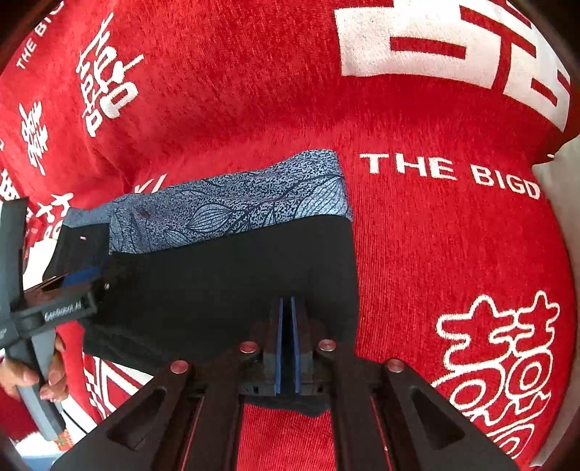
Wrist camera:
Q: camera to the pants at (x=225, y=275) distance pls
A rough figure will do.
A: Approximately 14 cm.
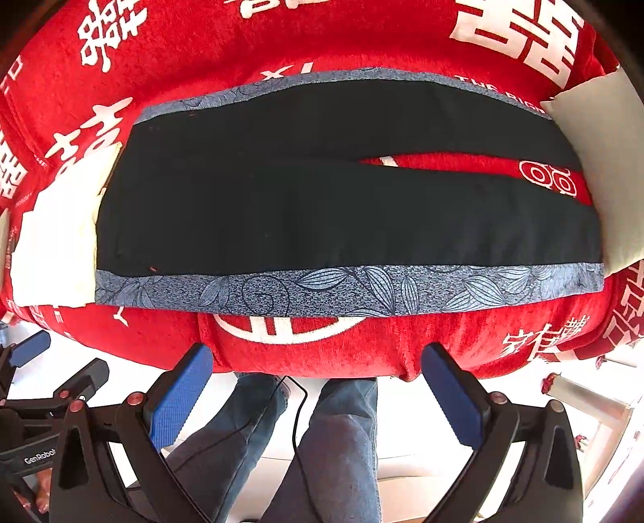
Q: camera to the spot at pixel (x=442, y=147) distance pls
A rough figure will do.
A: Approximately 25 cm.
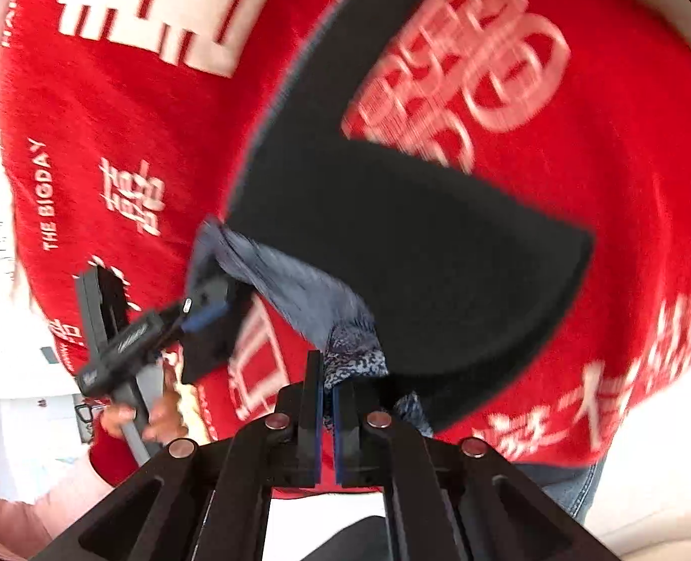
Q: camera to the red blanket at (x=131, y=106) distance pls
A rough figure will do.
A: Approximately 34 cm.
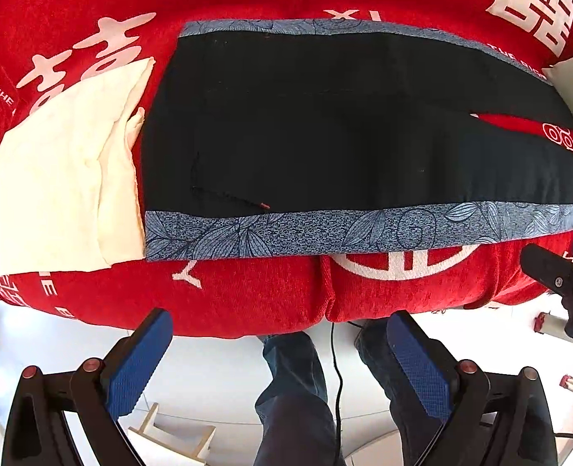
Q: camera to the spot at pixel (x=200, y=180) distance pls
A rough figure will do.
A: Approximately 25 cm.
